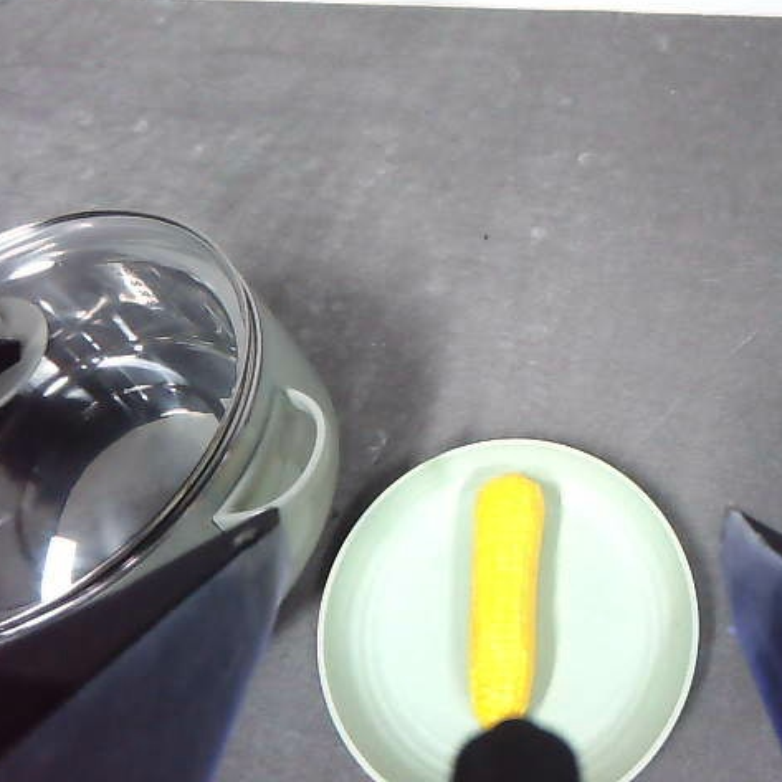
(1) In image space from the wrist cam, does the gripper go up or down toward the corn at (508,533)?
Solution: For pointing at the corn, the required shift in the wrist image is down.
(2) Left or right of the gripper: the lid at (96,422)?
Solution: The lateral correction needed for the lid at (96,422) is to the left.
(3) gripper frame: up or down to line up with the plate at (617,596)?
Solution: In the gripper's own frame, the vertical direction toward the plate at (617,596) is down.
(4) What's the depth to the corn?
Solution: The distance from the camera to the corn is 39.7cm.
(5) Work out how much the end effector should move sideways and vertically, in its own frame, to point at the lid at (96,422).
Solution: Aligning the claw with the lid at (96,422) in the gripper's own frame takes 26.1cm left and 12.6cm down.
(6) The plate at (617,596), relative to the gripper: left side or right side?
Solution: In the photo, the plate is found to the right of the gripper.
